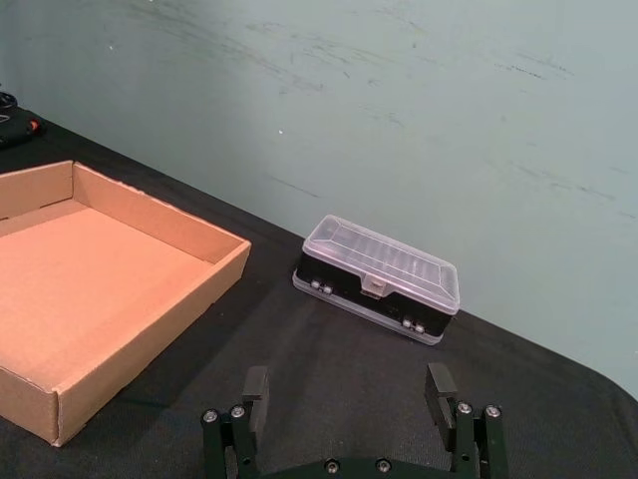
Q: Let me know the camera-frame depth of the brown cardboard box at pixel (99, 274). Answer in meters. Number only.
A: 0.314
